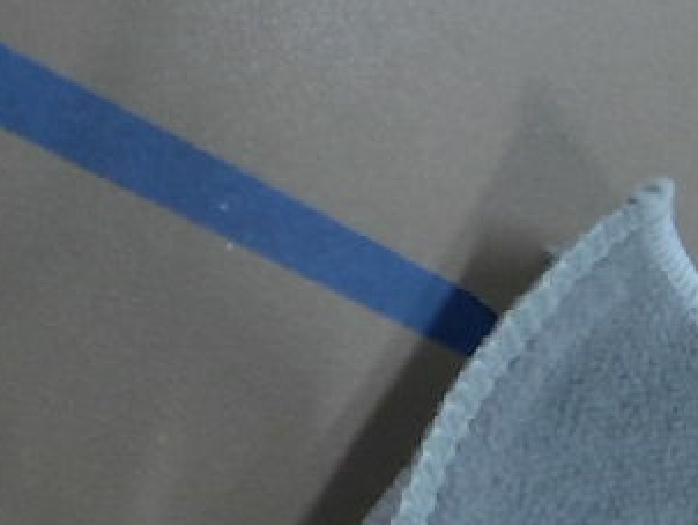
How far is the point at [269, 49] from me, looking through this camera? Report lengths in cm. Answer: Maybe 16.1 cm.
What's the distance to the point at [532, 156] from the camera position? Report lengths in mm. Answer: It's about 189 mm away.
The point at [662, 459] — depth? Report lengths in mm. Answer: 198 mm from the camera.
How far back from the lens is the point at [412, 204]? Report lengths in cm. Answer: Somewhere near 17.6 cm.
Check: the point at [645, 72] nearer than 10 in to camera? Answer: yes
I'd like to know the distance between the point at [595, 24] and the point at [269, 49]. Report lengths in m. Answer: About 0.067 m, straight-line.
